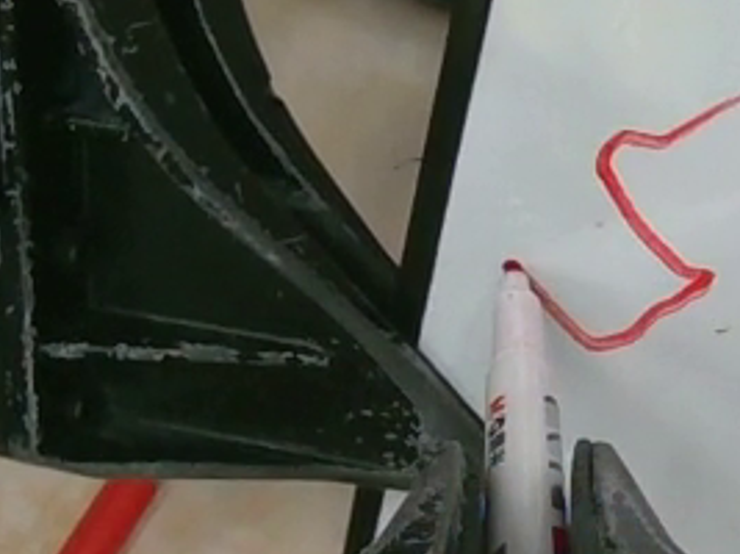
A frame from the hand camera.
In the real scene, point (552, 106) and point (212, 319) are separated by 0.071 meters, point to point.
Looking through the camera, point (281, 333) is about 0.212 meters away.
In this image, the depth of point (317, 516) is roughly 0.317 meters.
Relative to the camera, point (9, 134) sits at a depth of 0.196 meters.
The estimated depth of point (566, 242) from the camera is 0.189 meters.
